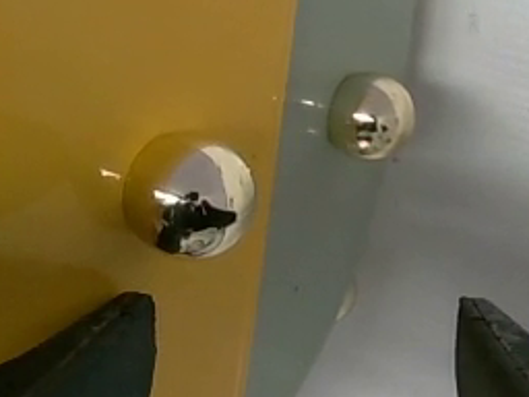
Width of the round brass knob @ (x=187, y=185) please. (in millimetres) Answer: 23 millimetres
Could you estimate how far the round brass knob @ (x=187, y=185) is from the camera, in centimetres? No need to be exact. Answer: 14 centimetres
